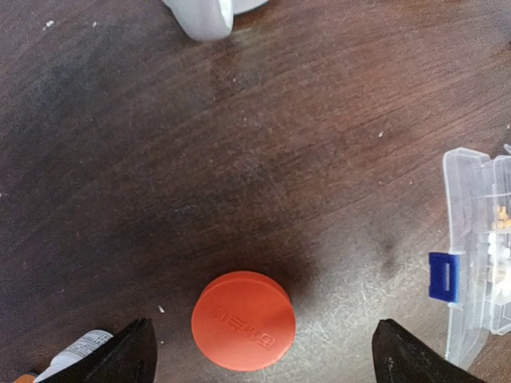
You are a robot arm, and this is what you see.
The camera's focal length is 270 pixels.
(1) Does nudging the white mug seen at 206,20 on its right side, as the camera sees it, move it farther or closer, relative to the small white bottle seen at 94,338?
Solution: Closer
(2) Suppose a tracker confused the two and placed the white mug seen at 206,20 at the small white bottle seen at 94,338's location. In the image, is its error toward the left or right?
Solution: Left
